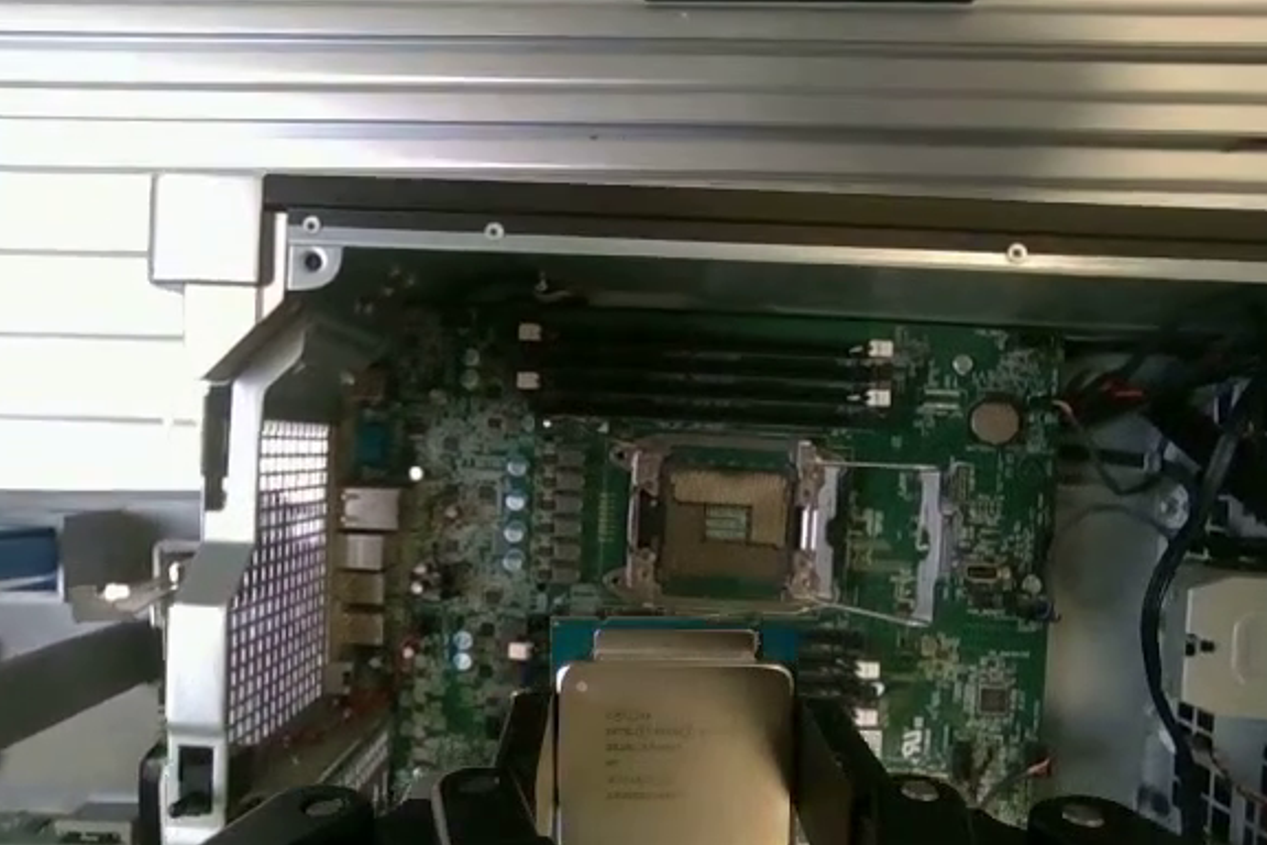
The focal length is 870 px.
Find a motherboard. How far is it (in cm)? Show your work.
Position in the image: (817, 476)
Endpoints: (341, 540), (1042, 573)
Size in the image = sqrt((1042 - 341)**2 + (573 - 540)**2) = 702 px
True size ~ 30.2 cm
Depth = focal length * true size / size in the image = 870 * 30.2 / 702 = 37.4 cm
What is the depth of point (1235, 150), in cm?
38.8
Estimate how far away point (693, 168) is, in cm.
40.0
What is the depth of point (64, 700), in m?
0.347
